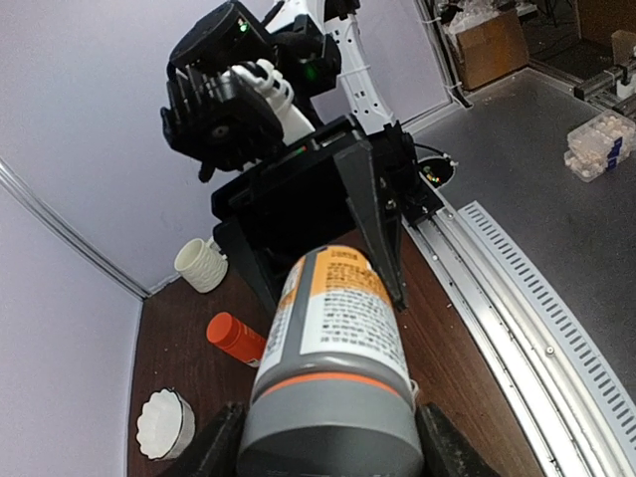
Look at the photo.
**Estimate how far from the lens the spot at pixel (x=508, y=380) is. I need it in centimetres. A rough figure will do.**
Approximately 33 centimetres.

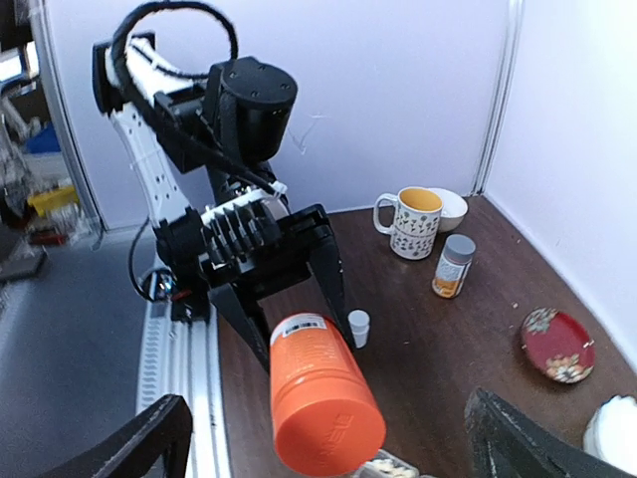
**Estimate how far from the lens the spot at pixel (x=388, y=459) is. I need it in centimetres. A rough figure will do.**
Approximately 35 centimetres.

